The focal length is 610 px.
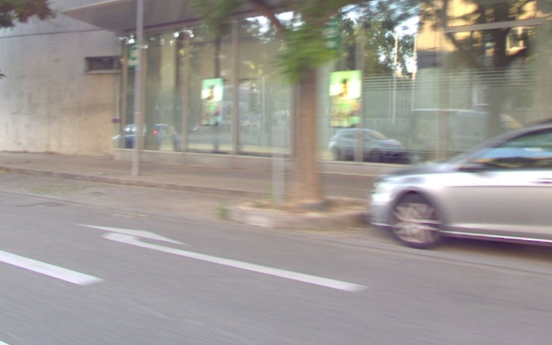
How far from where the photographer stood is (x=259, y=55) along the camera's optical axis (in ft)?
54.4

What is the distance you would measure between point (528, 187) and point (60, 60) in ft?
57.5

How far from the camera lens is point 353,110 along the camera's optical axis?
43.2 ft

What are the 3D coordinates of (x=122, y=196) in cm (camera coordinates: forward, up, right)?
(1199, -46, -308)

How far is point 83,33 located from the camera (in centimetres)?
1978

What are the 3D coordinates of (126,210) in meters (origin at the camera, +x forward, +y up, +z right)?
(10.15, -0.61, -2.53)

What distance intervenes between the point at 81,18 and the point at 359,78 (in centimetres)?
869

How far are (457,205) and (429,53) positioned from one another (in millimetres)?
12080

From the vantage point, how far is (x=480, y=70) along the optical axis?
1312 cm

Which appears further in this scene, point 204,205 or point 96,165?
point 96,165

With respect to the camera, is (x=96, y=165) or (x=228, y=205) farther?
(x=96, y=165)

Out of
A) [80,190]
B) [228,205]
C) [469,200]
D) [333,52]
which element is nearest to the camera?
[469,200]

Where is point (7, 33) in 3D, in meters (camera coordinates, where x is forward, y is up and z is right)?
(21.18, 4.90, -9.80)

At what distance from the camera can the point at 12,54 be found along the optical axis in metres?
21.2

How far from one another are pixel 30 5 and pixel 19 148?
6890 millimetres

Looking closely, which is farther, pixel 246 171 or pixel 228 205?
pixel 246 171

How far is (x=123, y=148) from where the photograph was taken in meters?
18.1

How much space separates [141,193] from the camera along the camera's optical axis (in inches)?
484

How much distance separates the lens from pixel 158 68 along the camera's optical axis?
61.8 feet

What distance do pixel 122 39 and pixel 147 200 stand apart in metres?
9.60

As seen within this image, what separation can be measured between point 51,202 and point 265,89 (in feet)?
23.0

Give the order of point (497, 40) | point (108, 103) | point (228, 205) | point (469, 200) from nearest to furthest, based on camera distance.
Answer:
point (469, 200), point (228, 205), point (497, 40), point (108, 103)

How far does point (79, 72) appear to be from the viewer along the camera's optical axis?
19.9m
